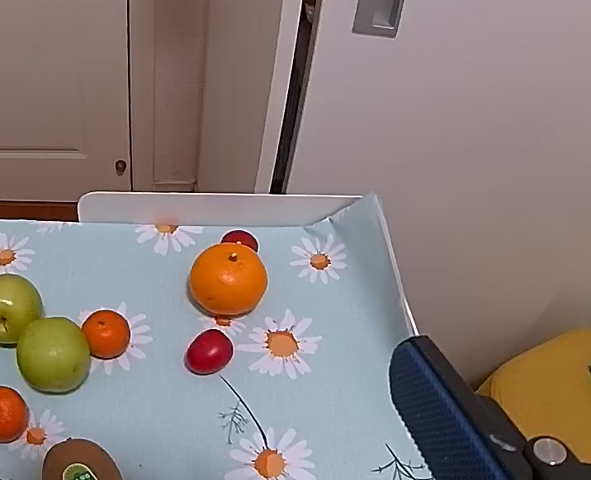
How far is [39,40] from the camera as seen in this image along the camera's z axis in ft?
3.576

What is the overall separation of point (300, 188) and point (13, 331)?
0.345m

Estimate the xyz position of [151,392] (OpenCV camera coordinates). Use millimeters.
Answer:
(-99, 112, 344)

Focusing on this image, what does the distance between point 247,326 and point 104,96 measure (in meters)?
1.069

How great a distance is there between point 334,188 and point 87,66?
914mm

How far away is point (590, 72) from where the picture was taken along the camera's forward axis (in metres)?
0.534

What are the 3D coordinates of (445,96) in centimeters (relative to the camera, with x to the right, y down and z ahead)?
(16.7, -14.8, 51.8)

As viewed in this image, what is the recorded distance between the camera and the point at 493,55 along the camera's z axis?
1.620 ft

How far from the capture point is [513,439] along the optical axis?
8.0 cm

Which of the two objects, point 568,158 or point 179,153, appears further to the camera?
point 179,153

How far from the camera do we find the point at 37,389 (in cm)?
32.2

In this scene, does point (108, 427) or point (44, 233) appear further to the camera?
point (44, 233)

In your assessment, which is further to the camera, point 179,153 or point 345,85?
point 179,153

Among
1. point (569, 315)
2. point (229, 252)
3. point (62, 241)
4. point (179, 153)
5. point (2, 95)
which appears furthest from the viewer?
point (179, 153)

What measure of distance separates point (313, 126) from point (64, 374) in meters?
0.338

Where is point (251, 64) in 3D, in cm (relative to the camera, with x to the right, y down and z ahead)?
(-4.7, -20.4, 56.8)

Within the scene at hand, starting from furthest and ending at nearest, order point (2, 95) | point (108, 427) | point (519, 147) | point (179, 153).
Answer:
point (179, 153) → point (2, 95) → point (519, 147) → point (108, 427)

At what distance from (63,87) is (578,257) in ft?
4.159

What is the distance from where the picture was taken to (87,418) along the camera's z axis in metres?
0.317

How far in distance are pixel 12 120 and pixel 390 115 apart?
3.793 feet

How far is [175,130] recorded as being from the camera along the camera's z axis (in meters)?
1.377

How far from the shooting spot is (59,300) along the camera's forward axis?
1.252ft

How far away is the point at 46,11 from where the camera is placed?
1.040m
